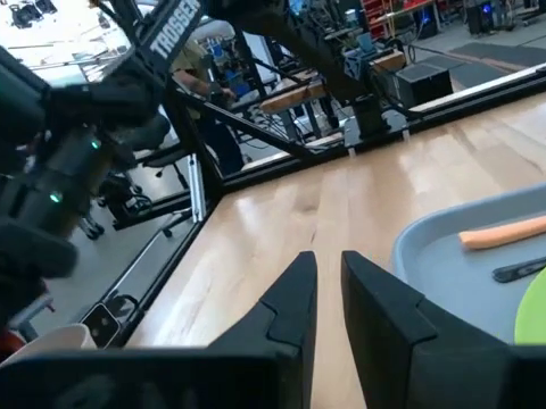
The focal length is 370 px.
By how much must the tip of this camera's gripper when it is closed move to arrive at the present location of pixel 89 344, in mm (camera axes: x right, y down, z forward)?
(-151, 85, 169)

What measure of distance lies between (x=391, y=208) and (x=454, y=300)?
19.8 cm

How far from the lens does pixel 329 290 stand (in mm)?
382

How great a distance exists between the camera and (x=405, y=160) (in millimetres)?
597

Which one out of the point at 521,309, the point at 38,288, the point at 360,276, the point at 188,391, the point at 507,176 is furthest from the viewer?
the point at 507,176

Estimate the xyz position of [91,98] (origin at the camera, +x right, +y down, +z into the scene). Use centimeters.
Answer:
(-15.7, -9.3, 33.0)

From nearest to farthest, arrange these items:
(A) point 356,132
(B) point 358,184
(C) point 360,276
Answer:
(C) point 360,276 → (B) point 358,184 → (A) point 356,132

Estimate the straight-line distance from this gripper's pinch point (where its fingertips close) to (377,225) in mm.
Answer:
367

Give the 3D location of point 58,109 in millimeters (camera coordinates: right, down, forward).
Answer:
(-180, -80, 321)

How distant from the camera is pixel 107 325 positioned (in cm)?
45.0

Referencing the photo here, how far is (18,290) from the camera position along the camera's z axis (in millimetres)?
289

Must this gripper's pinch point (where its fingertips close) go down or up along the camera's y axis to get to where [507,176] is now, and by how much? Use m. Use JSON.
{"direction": "up", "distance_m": 0.052}

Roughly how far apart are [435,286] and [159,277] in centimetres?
40.8

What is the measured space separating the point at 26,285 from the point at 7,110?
135 mm

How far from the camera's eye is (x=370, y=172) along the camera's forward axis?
618 mm

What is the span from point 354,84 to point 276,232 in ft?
1.010

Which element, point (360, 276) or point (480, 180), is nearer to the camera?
point (360, 276)

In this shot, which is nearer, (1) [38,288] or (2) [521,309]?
(2) [521,309]

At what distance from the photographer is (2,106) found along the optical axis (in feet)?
0.957

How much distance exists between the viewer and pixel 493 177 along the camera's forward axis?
1.458 feet

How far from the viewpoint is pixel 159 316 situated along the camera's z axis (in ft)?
1.567

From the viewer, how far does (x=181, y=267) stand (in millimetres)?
587

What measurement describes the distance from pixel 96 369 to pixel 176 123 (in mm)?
791

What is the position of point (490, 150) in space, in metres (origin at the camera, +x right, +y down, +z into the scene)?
(0.313, -0.078, 0.507)

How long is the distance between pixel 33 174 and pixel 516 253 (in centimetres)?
41.6

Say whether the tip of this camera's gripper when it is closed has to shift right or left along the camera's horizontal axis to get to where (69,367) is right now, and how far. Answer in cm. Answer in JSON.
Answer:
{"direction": "left", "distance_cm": 3.6}

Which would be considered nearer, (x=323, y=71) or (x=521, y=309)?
(x=521, y=309)
